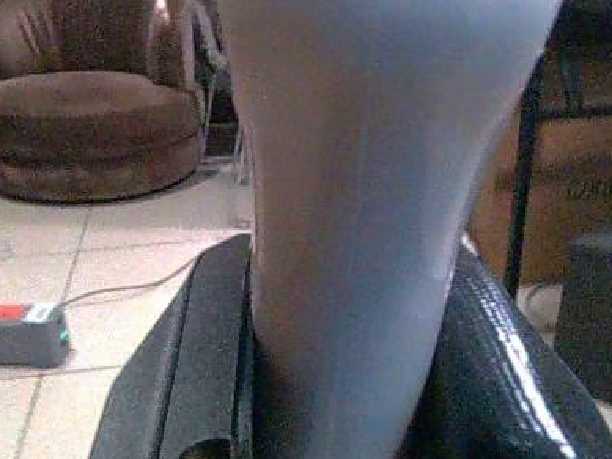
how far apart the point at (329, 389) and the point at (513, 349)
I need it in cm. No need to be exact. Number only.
2

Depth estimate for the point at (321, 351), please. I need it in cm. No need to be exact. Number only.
6

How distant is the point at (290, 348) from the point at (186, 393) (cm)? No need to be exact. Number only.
1

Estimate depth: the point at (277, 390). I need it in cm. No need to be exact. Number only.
7

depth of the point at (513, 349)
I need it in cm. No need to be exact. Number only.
7

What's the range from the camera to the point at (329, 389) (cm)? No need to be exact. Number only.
7

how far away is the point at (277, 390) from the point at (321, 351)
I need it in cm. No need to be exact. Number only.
1

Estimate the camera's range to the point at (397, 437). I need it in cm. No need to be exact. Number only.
7

